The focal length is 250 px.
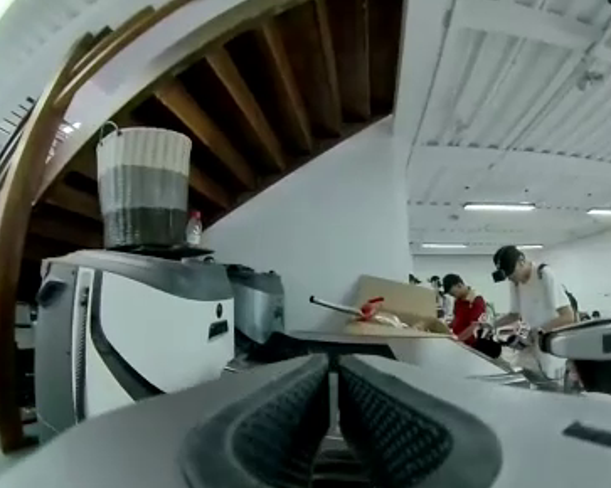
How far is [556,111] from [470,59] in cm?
124.1

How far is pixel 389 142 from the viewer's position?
80.97 inches

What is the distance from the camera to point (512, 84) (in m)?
1.481

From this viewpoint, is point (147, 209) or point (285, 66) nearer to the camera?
point (147, 209)

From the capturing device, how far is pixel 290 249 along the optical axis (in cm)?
201.5

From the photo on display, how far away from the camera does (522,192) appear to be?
335.3 centimetres

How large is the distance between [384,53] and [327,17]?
62.6cm

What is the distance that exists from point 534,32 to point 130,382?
2.468 metres

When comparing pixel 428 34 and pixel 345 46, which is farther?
pixel 345 46

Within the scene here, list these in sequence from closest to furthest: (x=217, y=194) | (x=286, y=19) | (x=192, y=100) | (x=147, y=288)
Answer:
(x=147, y=288) < (x=286, y=19) < (x=192, y=100) < (x=217, y=194)

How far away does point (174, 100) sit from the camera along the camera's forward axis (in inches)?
41.11

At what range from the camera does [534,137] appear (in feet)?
6.723

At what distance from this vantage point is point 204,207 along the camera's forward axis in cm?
208.6

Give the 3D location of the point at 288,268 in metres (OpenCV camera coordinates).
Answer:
(-0.134, 0.192, 1.994)

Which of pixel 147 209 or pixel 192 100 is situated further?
pixel 192 100

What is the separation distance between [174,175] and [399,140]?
196.9cm

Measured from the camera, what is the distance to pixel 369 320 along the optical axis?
118.7cm

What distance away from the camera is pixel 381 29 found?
1.271 meters

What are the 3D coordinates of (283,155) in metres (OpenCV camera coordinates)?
(-0.185, -0.717, 1.998)

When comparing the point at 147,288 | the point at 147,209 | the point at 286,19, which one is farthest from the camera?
the point at 286,19

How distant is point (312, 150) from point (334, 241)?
78.1 centimetres

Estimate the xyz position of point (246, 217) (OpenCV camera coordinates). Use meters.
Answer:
(-0.492, -0.216, 2.099)

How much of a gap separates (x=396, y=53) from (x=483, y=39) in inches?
24.80
